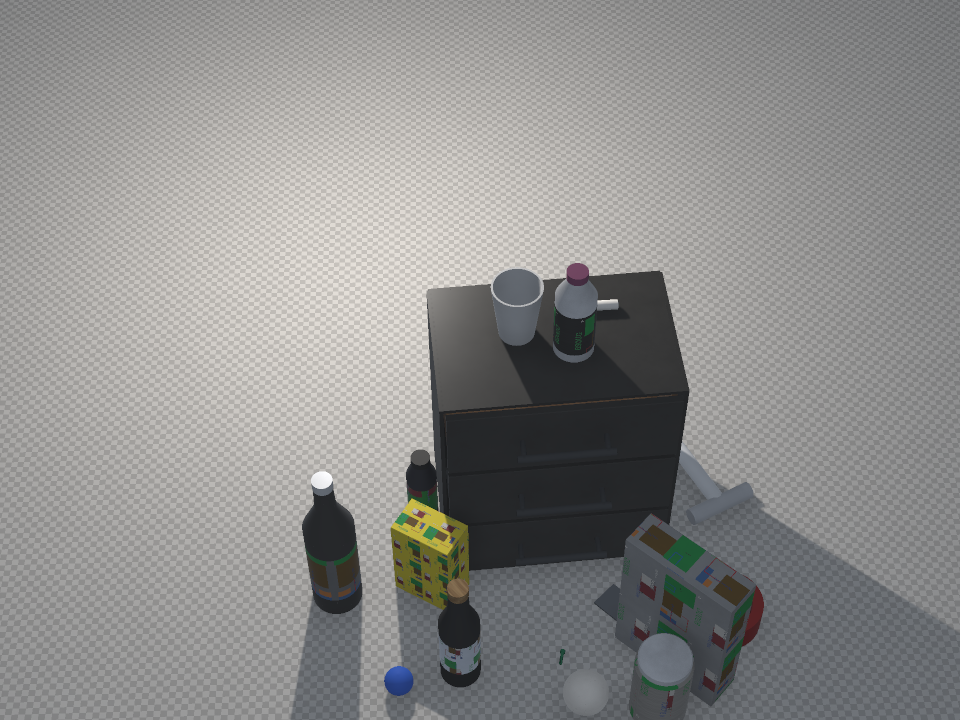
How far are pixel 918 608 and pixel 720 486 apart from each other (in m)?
0.359

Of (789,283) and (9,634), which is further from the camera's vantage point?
(789,283)

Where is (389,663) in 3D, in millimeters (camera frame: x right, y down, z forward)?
(-135, 451, 2428)

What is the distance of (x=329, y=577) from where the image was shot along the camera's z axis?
2399 millimetres

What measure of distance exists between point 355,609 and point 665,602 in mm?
496

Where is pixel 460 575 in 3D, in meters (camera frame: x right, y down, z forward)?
(-0.029, 0.324, 2.451)

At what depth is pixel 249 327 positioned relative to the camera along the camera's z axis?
9.326 ft

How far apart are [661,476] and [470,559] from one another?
33.3 centimetres

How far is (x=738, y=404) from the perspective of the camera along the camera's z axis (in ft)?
8.952

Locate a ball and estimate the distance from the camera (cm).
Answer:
[398, 680], 236.5 cm

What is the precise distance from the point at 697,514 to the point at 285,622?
2.167 ft

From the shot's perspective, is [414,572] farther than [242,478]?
No

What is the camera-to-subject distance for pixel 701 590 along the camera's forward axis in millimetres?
2191

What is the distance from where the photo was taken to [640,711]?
232.3 centimetres

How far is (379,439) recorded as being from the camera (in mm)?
2688

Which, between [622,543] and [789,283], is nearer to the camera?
[622,543]

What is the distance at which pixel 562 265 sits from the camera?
2.929 m

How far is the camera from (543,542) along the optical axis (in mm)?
2477
